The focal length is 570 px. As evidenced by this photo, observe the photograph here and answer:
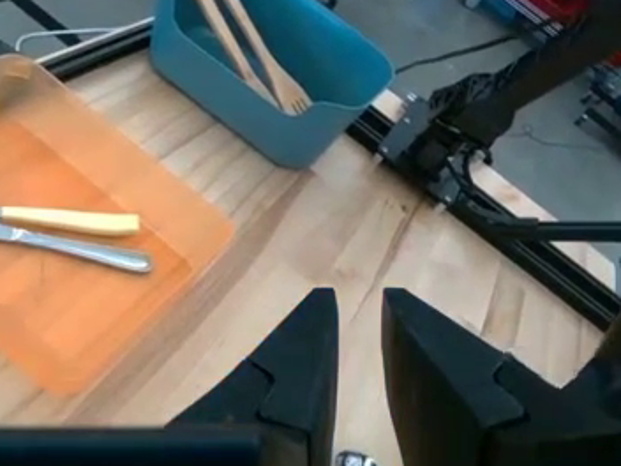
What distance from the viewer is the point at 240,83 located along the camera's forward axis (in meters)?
0.619

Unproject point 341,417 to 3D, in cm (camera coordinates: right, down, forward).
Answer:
(2.7, 16.1, 50.3)

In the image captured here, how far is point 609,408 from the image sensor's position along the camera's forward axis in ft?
1.137

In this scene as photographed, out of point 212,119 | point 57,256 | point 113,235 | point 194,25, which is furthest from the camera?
point 194,25

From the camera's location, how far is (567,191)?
312.5cm

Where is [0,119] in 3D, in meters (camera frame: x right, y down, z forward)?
(-0.285, -0.105, 0.518)

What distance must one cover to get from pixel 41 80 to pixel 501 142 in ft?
9.579

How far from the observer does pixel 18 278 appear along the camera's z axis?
440 millimetres

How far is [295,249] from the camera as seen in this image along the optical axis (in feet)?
1.982

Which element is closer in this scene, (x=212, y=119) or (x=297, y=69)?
(x=212, y=119)

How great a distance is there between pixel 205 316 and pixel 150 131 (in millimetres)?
226

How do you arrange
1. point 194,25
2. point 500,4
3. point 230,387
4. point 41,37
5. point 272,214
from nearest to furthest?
point 230,387 → point 272,214 → point 194,25 → point 41,37 → point 500,4

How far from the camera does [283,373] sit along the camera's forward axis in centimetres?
7.1

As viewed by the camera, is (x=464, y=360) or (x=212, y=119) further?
(x=212, y=119)

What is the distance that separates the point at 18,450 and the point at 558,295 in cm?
83.8

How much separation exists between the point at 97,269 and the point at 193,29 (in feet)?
1.297

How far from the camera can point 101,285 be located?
0.471 m

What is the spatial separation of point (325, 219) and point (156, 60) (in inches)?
10.67

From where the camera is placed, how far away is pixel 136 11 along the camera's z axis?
7.317 feet

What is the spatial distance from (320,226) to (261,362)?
0.573 meters

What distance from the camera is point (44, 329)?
0.425 meters

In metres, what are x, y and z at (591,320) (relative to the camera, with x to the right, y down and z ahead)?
(0.388, 0.120, 0.788)

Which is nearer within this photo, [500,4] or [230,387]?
[230,387]
